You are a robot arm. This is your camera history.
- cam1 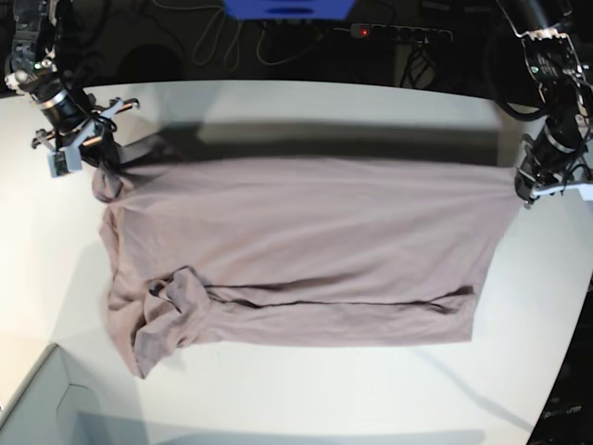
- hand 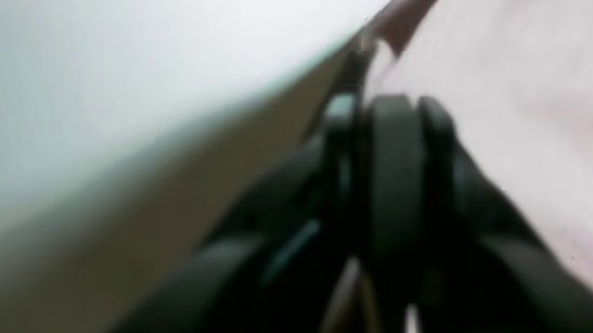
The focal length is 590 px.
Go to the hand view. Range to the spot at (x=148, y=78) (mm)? 163 millimetres
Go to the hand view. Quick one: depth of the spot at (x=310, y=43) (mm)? 182 millimetres
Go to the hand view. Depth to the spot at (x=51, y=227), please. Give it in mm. 155 millimetres
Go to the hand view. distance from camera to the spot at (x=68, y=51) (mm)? 155 millimetres
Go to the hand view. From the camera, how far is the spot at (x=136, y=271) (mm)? 163 millimetres
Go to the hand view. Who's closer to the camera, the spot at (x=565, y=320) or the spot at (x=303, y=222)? the spot at (x=565, y=320)
